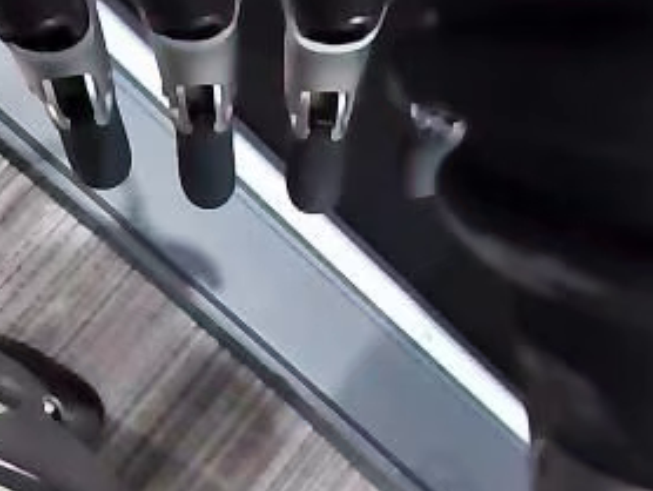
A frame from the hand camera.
For this photo, is the point at <45, 153> or the point at <177, 62> closer to the camera?

the point at <177, 62>

From this vantage point, how far off is the point at <428, 19>? No need to be exact.

~7cm

How much greater is the camera distance to the point at <435, 231> than to the point at <579, 330>? No need to be exact.

~46cm

How far away does the point at <426, 341> sit from the point where this was shot? No need to be exact.

~52cm

What's the z-distance of the point at <106, 224> from the camera? No need to be exact.

~48cm

